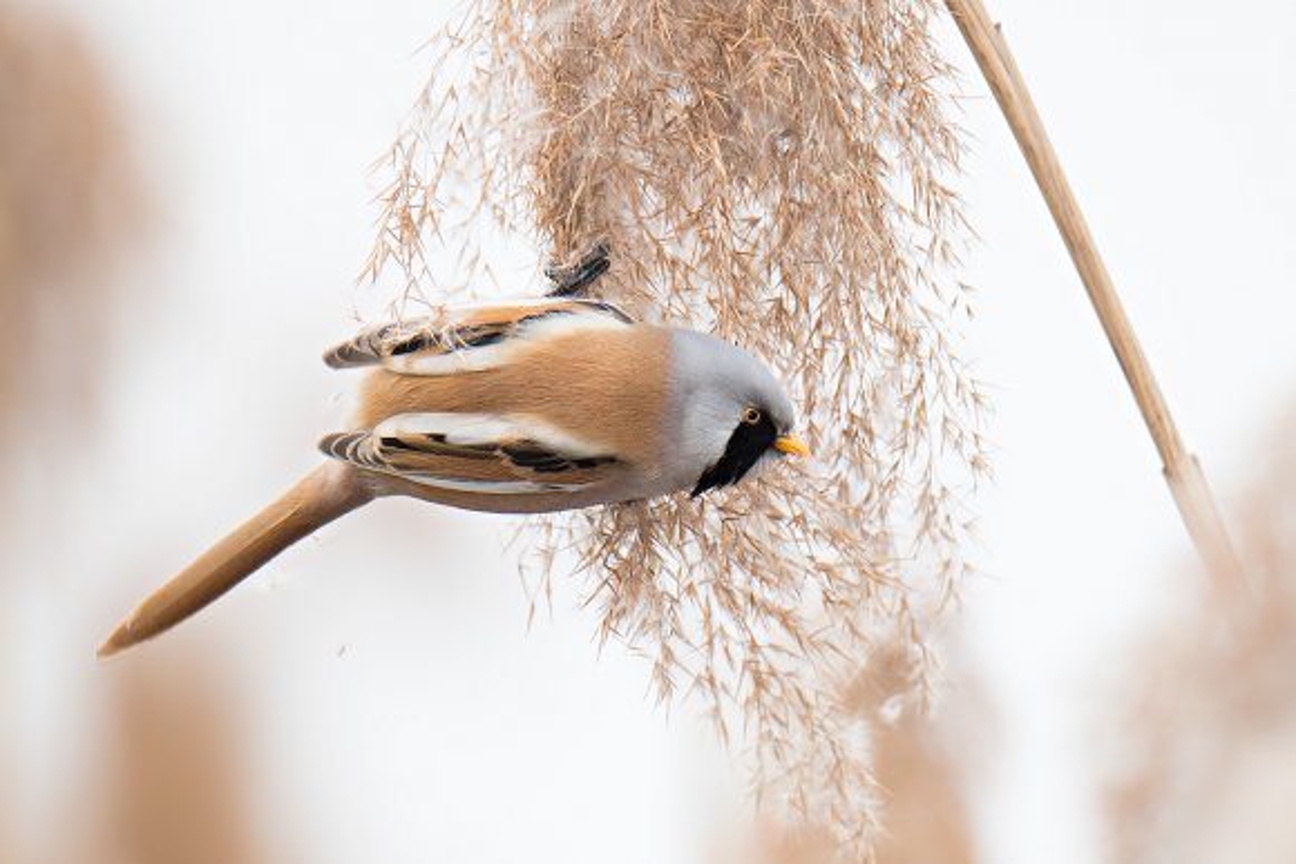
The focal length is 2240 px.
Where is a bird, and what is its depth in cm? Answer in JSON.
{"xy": [508, 427], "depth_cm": 44.3}
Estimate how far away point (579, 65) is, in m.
0.434
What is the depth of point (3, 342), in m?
0.538
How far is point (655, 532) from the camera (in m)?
0.456
